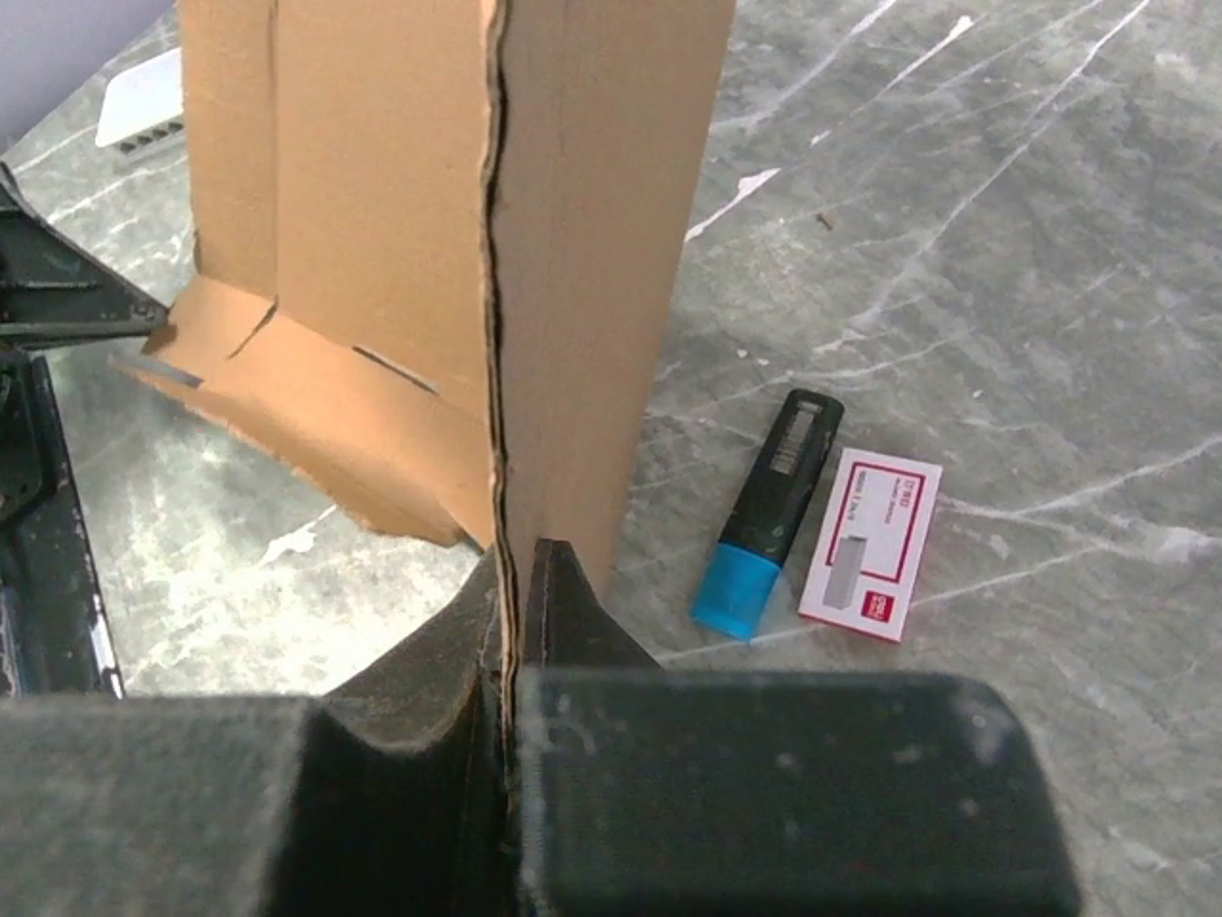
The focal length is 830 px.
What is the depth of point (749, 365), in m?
0.370
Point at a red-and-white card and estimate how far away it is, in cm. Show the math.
Position in the image: (883, 495)
Endpoints: (848, 627), (895, 459)
Span in the image = sqrt((895 - 848)^2 + (627 - 459)^2) = 174 px
Physical span: about 6.6 cm
Distance = focal length * physical span / span in the image = 830 * 6.6 / 174 = 31.5 cm
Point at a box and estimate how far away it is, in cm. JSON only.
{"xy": [449, 144], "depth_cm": 34.1}
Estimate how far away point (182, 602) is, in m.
0.446
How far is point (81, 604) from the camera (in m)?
0.473
